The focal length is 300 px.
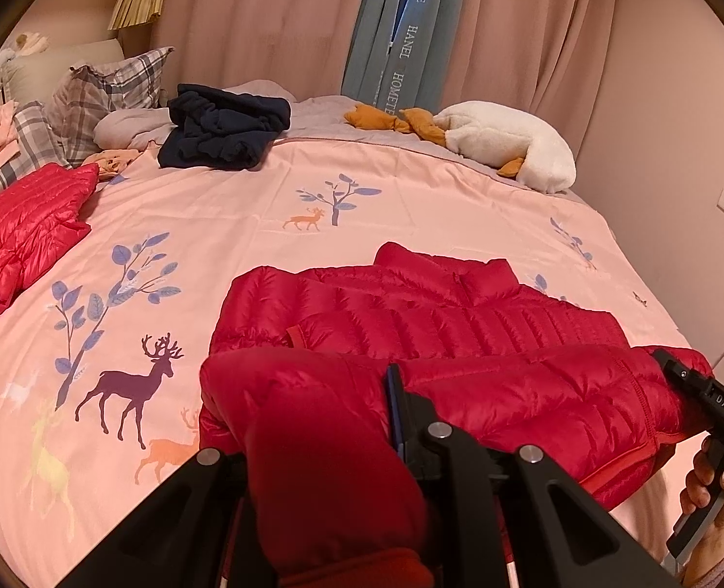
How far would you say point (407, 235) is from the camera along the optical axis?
464 millimetres

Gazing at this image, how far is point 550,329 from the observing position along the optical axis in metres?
0.234

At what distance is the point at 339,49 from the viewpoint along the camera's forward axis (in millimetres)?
970

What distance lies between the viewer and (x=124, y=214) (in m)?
0.379

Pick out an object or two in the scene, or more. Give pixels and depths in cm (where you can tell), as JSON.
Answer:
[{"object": "pink deer-print bedspread", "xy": [217, 235], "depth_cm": 37.7}, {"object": "white plush goose", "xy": [509, 137], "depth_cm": 69.9}, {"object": "navy garment", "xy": [222, 128], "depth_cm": 50.6}, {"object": "red puffer jacket", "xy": [421, 312]}]

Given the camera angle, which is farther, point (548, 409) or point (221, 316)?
point (221, 316)

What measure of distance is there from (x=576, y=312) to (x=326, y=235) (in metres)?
0.340

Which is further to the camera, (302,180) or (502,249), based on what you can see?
(302,180)

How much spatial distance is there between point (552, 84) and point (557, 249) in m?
1.135

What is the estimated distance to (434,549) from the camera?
0.156ft

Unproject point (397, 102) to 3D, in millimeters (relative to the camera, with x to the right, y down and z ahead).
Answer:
(158, -884, 1175)

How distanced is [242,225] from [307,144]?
12.67 inches

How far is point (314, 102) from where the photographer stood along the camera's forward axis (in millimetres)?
1041

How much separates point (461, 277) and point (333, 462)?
325 mm

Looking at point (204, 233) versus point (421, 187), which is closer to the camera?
point (204, 233)

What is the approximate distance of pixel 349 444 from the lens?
7.0cm

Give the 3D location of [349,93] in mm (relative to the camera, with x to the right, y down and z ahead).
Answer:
(-60, -898, 1125)

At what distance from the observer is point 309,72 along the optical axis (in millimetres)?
1057
